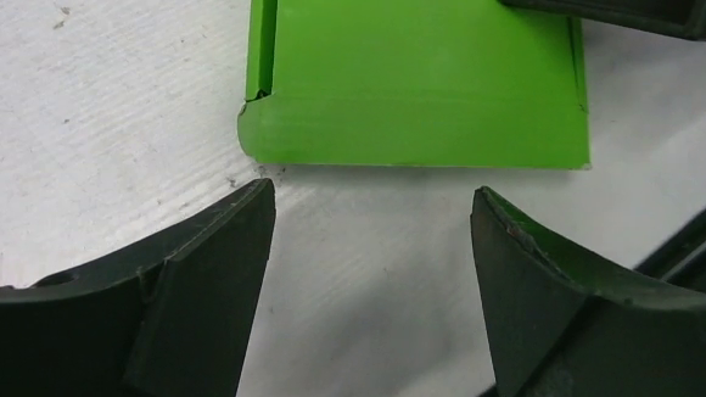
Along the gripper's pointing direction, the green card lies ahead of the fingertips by 5.4 cm.
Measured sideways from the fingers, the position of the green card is 0.6 cm to the right.
